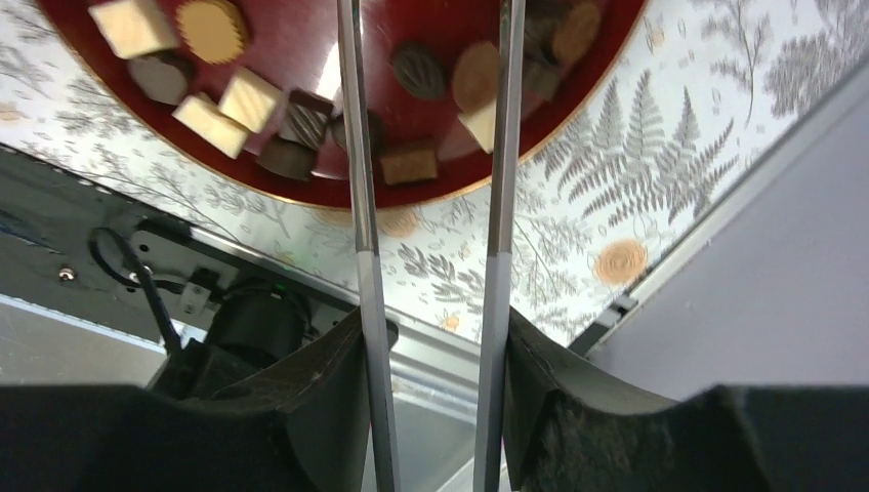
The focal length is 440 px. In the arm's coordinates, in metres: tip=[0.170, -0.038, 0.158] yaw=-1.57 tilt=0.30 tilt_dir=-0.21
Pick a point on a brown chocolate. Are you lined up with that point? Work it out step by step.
Brown chocolate: pixel (408, 161)
Going straight down, the gripper lands at: (423, 156)
Error right in the picture: about -0.009 m
Error up in the picture: about -0.003 m
Picture right, in the arm's axes = (cos(yaw), sin(yaw)) = (cos(-1.57), sin(-1.57)) = (0.001, -1.000)
Picture up, in the arm's axes = (-sin(yaw), cos(yaw)) = (1.000, 0.001)
Move = error right * picture right + error up * picture up = -0.009 * (0.001, -1.000) + (-0.003) * (1.000, 0.001) = (-0.003, 0.009) m
Goal = tip + move = (0.170, -0.038) + (-0.003, 0.009) = (0.167, -0.029) m
Length of the move = sqrt((-0.003)^2 + 0.009^2) = 0.009 m
Lined up (within 0.02 m)? 0.009 < 0.02, so yes
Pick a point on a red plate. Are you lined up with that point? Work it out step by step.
Red plate: pixel (291, 53)
Going straight down, the gripper lands at: (423, 156)
Error right in the picture: about -0.070 m
Error up in the picture: about 0.057 m
Picture right, in the arm's axes = (cos(yaw), sin(yaw)) = (cos(-1.57), sin(-1.57)) = (0.001, -1.000)
Picture up, in the arm's axes = (-sin(yaw), cos(yaw)) = (1.000, 0.001)
Move = error right * picture right + error up * picture up = -0.070 * (0.001, -1.000) + 0.057 * (1.000, 0.001) = (0.057, 0.070) m
Goal = tip + move = (0.170, -0.038) + (0.057, 0.070) = (0.227, 0.032) m
Length of the move = sqrt(0.057^2 + 0.070^2) = 0.090 m
Lined up (within 0.02 m)? 0.090 >= 0.02, so no
